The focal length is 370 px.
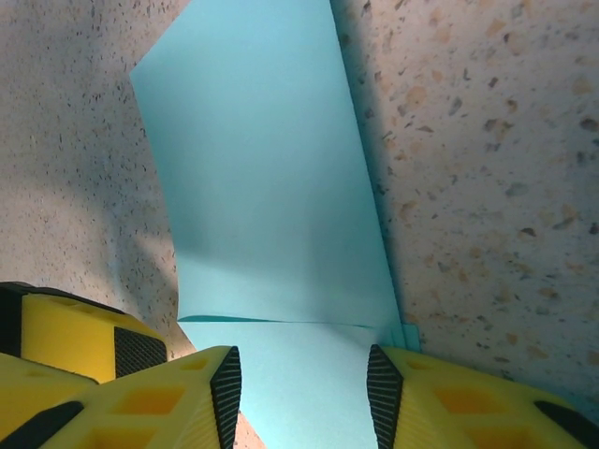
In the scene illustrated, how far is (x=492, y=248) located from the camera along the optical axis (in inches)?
2.88

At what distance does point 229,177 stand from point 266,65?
37 millimetres

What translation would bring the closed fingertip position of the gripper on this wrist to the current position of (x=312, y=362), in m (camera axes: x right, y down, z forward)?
(0.002, 0.005, 0.015)

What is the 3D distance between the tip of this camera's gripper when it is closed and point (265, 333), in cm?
3.0

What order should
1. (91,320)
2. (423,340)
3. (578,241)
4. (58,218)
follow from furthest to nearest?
(58,218) > (91,320) > (423,340) > (578,241)

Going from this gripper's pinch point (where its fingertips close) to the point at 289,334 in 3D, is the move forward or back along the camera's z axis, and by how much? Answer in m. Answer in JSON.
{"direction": "forward", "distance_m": 0.020}

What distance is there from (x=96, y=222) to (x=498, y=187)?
20.4 centimetres

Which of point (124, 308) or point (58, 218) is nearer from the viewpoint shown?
point (124, 308)

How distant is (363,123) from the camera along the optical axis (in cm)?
8.8

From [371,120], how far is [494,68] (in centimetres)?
2.7

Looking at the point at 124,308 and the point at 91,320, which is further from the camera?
the point at 124,308

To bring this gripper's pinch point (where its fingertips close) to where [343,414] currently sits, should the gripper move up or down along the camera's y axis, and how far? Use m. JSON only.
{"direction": "down", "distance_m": 0.018}

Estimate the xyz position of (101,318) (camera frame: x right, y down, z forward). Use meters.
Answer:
(-0.079, 0.036, 0.144)

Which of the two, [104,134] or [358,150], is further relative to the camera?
[104,134]

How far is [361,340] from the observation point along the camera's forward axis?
9.5 centimetres

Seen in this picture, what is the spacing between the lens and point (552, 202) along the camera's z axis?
6.6 cm

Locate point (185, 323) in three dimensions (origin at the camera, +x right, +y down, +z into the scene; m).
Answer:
(-0.049, 0.040, 0.155)

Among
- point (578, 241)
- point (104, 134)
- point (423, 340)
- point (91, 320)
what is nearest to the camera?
point (578, 241)

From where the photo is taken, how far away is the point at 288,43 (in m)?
0.099

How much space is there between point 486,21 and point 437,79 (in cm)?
1.3

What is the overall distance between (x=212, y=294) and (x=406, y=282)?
3.09 inches

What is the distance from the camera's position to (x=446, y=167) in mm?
77

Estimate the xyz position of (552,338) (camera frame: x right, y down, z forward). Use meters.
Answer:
(0.048, 0.021, 0.068)

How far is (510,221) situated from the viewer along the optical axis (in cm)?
7.0

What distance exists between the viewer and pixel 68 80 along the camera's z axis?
206mm

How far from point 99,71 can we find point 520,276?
0.198 m

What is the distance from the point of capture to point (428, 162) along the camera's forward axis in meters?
0.079
